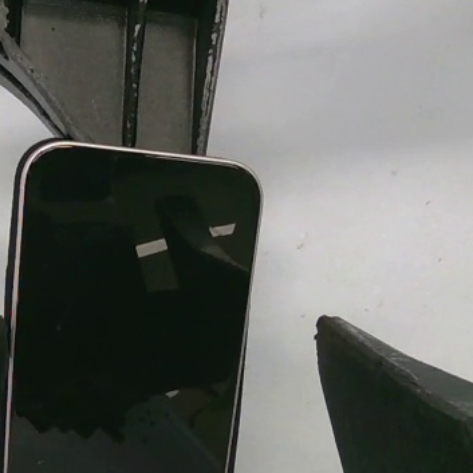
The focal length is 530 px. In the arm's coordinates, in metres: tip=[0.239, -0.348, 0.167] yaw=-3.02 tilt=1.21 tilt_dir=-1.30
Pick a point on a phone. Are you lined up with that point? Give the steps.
Phone: at (131, 251)
Where the gripper would land if it went straight down: (170, 328)
Offset right in the picture ≈ -0.007 m
Offset up in the picture ≈ 0.021 m
Picture right, in the arm's axes = (cos(yaw), sin(yaw)) = (cos(-3.02), sin(-3.02)) = (-0.993, -0.121)
Picture up, in the arm's axes = (-sin(yaw), cos(yaw)) = (0.121, -0.993)
Move = offset right * picture right + offset up * picture up = -0.007 * (-0.993, -0.121) + 0.021 * (0.121, -0.993) = (0.009, -0.020) m
Goal = tip + move = (0.239, -0.348) + (0.009, -0.020) = (0.248, -0.368) m
Distance to move = sqrt(0.009^2 + (-0.020)^2) = 0.022 m
Lined up (within 0.02 m)? 0.022 >= 0.02, so no
